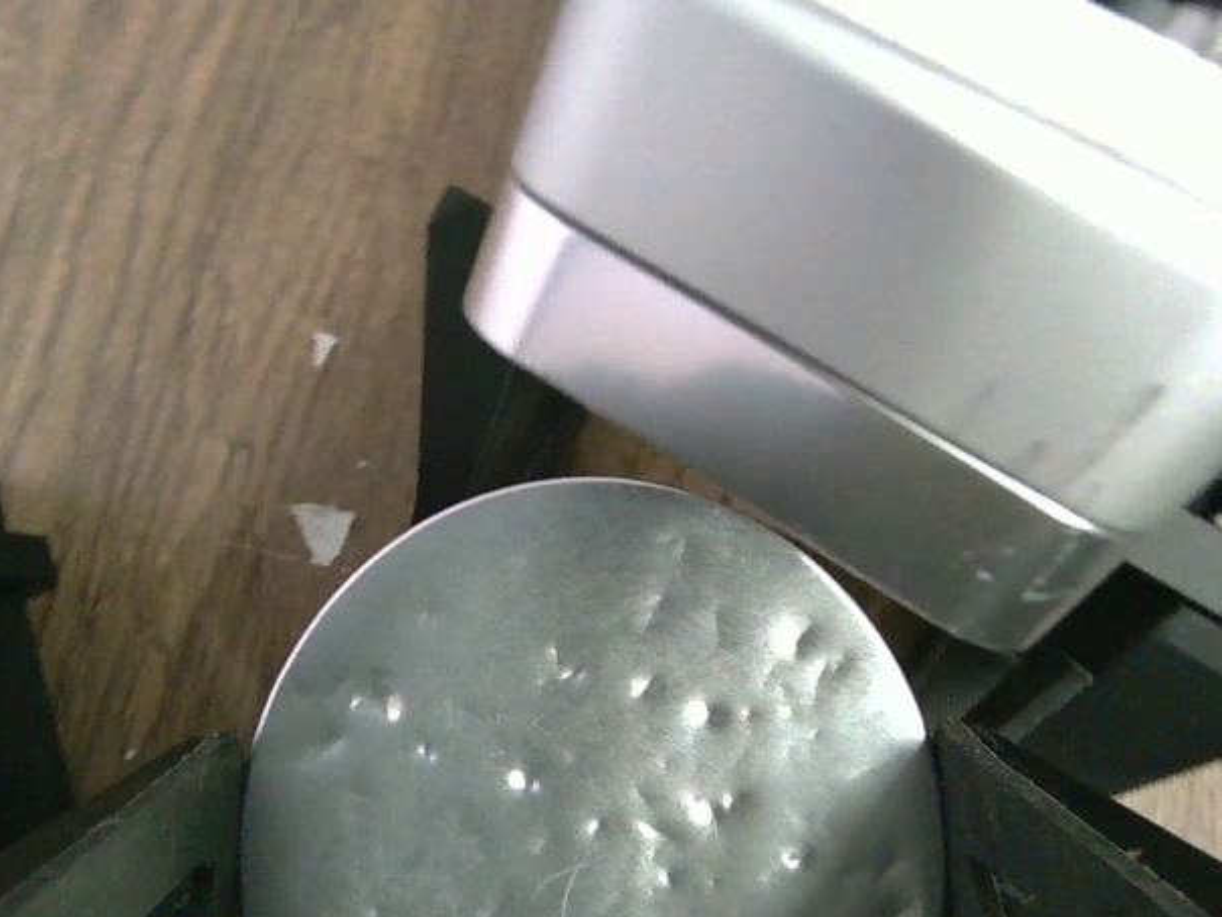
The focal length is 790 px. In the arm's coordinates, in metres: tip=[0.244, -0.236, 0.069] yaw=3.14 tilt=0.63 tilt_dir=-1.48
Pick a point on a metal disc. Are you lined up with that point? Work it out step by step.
Metal disc: at (590, 728)
Where the gripper would land if lowered vertically: (588, 780)
Offset right in the image ≈ 0.001 m
Offset up in the image ≈ 0.007 m
Image right, in the arm's axes = (cos(yaw), sin(yaw)) = (cos(3.14), sin(3.14)) = (-1.000, 0.002)
Image up, in the arm's axes = (-sin(yaw), cos(yaw)) = (-0.002, -1.000)
Move = offset right × image right + offset up × image up = 0.001 × (-1.000, 0.002) + 0.007 × (-0.002, -1.000) = (-0.001, -0.007) m
Target = tip + move = (0.244, -0.236) + (-0.001, -0.007) = (0.243, -0.243) m
Length of the move = √((-0.001)² + (-0.007)²) = 0.007 m
Lined up (within 0.02 m)? 0.007 < 0.02, so yes
